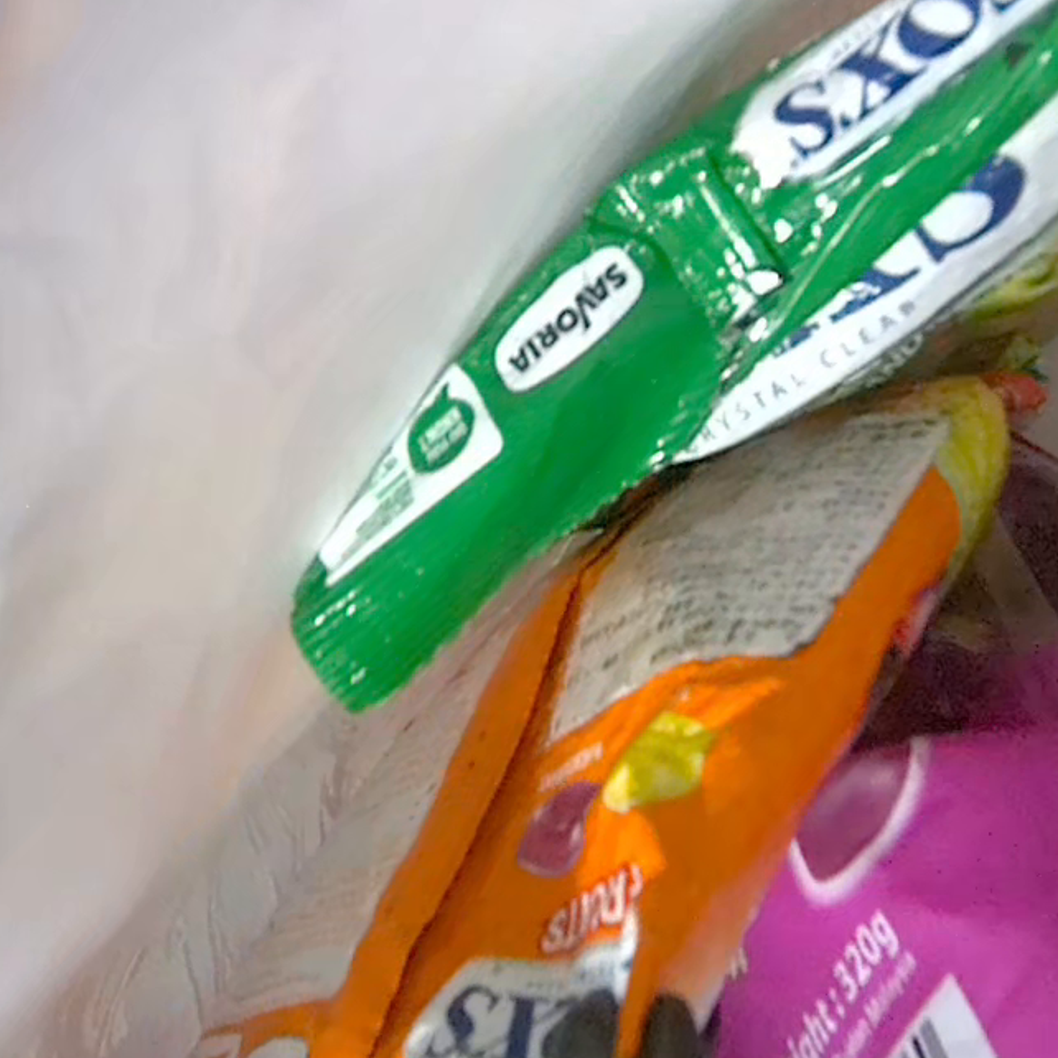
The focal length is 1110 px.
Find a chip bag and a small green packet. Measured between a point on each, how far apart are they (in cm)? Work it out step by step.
Chip bag: at (551, 849), depth: about 12.6 cm
Small green packet: at (781, 251), depth: about 14.5 cm
Gap across the image: about 7.2 cm
Depth gap = 14.5 - 12.6 = 1.9 cm
Straight-line distance = sqrt(gap across the image^2 + depth gap^2) = sqrt(7.2^2 + 1.9^2) = 7.4 cm
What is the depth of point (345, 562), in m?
0.166
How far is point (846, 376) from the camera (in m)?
0.154
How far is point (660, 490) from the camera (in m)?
0.163
